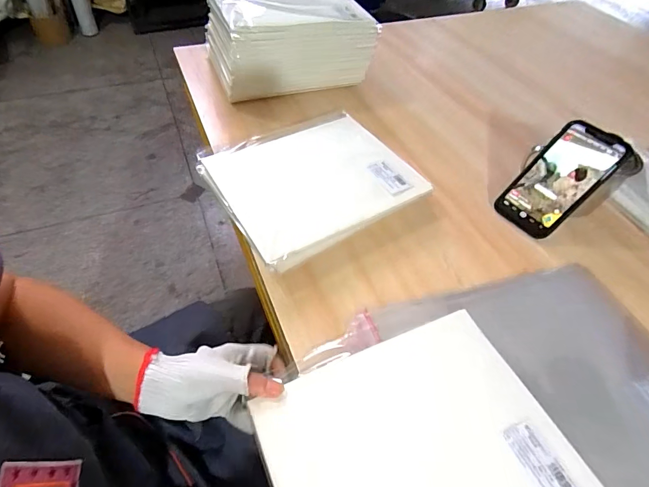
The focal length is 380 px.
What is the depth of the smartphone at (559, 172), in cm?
50.3
